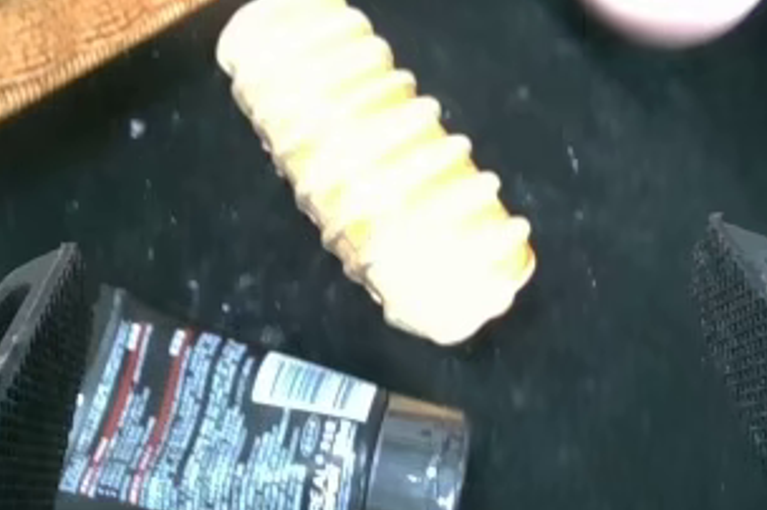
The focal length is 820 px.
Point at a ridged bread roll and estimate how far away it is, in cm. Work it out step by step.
Pixel: (422, 231)
Edge pixels: (252, 0), (491, 319)
Span in pixels = √((491 − 252)² + (319 − 0)²) = 399 px
Real span ≈ 14.6 cm
Distance = focal length × real span ÷ span in pixels = 820 × 14.6 ÷ 399 = 30.0 cm
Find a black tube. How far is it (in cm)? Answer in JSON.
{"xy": [230, 432], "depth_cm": 24.6}
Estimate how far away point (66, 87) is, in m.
0.306
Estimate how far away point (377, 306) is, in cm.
30.0
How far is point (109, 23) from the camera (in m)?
0.300
